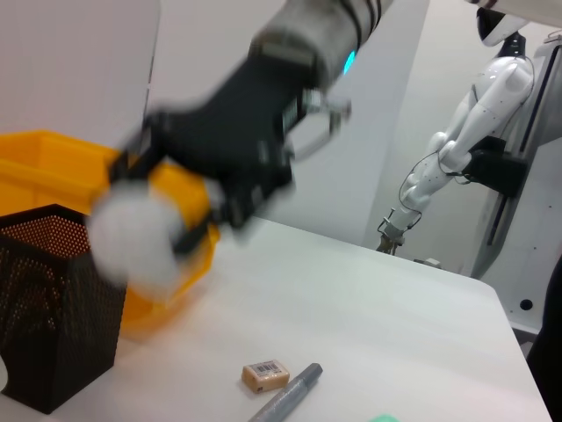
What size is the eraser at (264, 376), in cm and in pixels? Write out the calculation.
Actual span: about 3.7 cm
Opposite edges: (243, 381), (288, 371)
Span in pixels = sqrt((288 - 243)^2 + (381 - 371)^2) = 46 px
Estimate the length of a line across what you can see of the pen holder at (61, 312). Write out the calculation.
Actual span: about 13.6 cm
Opposite edges: (62, 207), (62, 403)
Span in pixels = 403 - 207 = 196 px
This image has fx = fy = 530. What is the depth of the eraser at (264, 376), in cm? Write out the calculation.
Distance = focal length * actual span / span in pixels = 530 * 3.7 / 46 = 42.6 cm
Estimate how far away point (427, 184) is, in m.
1.939
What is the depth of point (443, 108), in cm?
236.3
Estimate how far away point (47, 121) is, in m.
0.724
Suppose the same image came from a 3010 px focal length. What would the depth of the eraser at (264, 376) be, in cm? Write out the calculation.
Distance = focal length * actual span / span in pixels = 3010 * 3.7 / 46 = 242.1 cm
